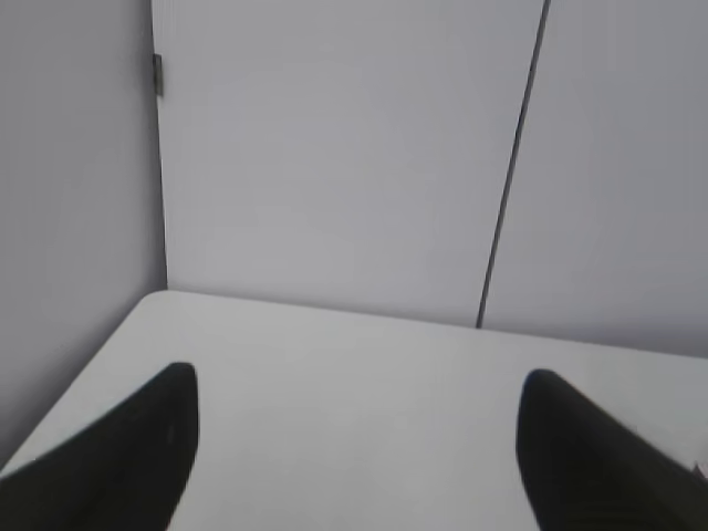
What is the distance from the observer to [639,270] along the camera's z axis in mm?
625

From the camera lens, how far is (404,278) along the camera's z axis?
65.8cm

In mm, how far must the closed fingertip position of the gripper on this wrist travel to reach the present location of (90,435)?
56

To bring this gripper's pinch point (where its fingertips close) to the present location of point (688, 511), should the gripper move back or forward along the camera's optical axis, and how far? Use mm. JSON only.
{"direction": "back", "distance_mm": 51}

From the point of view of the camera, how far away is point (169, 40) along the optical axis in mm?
577

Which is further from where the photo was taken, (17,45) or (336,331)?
(336,331)

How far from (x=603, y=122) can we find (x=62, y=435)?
1.918 feet

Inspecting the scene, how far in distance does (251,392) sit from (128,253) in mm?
233

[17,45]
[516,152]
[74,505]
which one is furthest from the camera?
[516,152]

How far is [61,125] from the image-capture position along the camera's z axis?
48.7 centimetres

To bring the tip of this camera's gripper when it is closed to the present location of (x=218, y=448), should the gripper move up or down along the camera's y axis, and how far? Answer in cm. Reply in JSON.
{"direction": "down", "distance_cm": 13.1}

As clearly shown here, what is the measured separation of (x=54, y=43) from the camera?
1.514ft

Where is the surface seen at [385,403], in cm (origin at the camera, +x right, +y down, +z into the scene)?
(2.7, 14.6, 52.1)

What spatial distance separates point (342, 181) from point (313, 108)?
0.086 meters

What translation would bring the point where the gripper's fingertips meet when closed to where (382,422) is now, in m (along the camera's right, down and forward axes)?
(0.020, 0.124, 0.377)

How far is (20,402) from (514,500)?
17.04 inches

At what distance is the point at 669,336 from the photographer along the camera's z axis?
0.654 metres

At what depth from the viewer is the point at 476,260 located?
641mm

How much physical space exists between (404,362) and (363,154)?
0.232m

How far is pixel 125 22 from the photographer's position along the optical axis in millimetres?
550

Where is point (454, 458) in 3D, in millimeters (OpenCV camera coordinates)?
(82, 176, 463)

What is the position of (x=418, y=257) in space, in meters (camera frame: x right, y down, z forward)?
(0.073, 0.008, 0.646)

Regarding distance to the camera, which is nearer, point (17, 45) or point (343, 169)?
point (17, 45)

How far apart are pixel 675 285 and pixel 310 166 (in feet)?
1.439

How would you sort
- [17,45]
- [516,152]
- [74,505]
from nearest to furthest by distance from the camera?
[74,505]
[17,45]
[516,152]

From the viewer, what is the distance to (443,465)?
1.495 ft
